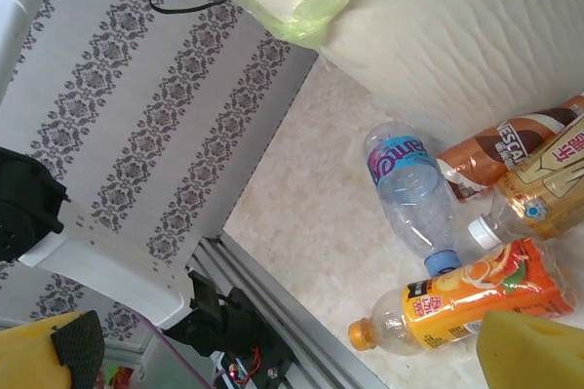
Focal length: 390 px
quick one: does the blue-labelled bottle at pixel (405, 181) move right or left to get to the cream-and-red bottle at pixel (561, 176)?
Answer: right
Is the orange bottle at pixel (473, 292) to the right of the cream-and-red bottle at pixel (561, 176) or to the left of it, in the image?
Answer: left
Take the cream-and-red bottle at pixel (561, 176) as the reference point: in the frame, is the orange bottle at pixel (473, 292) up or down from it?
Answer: down
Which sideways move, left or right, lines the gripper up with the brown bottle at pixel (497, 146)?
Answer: right
